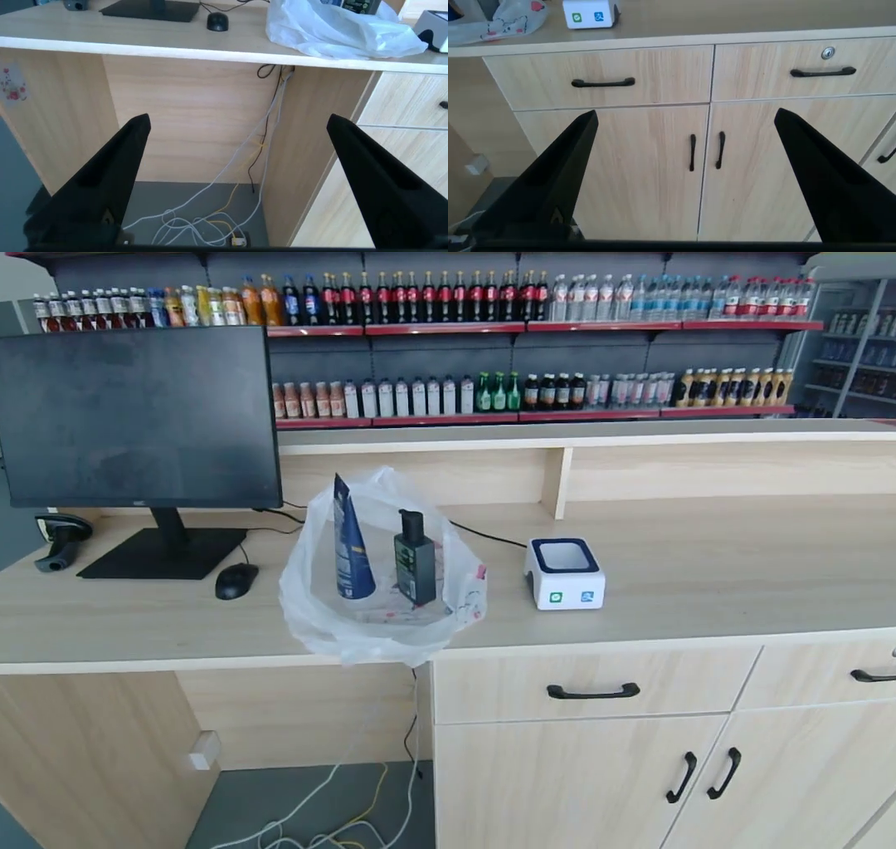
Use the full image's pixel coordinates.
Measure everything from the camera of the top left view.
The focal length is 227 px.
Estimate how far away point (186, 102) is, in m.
0.979
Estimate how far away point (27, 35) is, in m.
0.394
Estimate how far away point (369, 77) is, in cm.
46.0
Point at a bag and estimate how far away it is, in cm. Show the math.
Pixel: (344, 31)
Endpoints: (266, 27), (415, 33)
Apparent size = sqrt((415 - 266)^2 + (33 - 27)^2) = 149 px
Physical size: about 24.7 cm
Depth = focal length * physical size / apparent size = 227 * 24.7 / 149 = 37.6 cm
